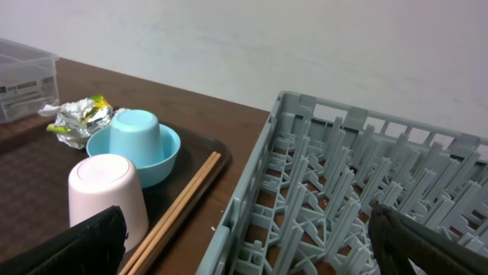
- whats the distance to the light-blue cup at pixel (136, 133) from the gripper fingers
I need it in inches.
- 9.4 inches
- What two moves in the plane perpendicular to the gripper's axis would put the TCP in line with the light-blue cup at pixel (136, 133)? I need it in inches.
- 5.0 inches to the left and 1.9 inches down
